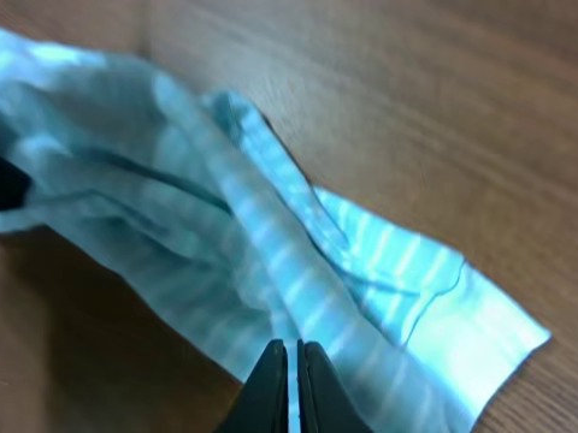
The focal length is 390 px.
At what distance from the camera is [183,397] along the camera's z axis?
6.41 inches

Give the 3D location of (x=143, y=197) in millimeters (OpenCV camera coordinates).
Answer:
(-62, -8, 170)

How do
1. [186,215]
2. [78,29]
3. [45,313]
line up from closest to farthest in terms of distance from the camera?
[186,215] < [45,313] < [78,29]

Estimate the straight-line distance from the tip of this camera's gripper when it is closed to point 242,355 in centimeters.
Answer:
6.2

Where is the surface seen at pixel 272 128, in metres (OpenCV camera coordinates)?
(-0.007, -0.038, 0.170)

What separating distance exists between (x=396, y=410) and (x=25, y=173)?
18.7cm

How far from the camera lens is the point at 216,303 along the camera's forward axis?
15.8cm

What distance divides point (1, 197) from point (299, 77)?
143 millimetres

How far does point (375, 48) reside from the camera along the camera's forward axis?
0.159 metres

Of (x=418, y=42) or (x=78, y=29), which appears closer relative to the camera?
(x=418, y=42)

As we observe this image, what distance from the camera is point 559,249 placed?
12.6 cm

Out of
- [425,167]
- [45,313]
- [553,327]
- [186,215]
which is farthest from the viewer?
[45,313]

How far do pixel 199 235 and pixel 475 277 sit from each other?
10.7 cm

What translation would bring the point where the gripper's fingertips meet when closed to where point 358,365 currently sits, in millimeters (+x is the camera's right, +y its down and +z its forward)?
(19, 12, 26)

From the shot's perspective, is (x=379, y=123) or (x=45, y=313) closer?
(x=379, y=123)

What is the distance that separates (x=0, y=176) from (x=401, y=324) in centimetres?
17.8

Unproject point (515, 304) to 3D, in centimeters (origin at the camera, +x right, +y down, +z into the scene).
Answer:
(7.5, 2.9, 12.7)

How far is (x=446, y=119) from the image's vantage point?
14.5 cm

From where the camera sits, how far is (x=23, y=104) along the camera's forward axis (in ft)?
0.604

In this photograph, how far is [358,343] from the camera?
0.405 ft

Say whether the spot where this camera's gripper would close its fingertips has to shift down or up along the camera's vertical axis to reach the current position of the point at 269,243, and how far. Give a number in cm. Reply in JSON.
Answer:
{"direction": "up", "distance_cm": 2.5}

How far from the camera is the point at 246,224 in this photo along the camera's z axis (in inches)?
5.87

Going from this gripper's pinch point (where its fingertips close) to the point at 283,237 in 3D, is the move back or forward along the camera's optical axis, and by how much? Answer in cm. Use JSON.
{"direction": "forward", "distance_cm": 4.8}

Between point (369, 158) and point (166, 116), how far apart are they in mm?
90

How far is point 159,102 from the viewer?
17.3 centimetres

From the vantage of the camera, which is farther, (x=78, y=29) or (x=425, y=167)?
(x=78, y=29)

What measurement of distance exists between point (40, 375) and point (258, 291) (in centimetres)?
12.4
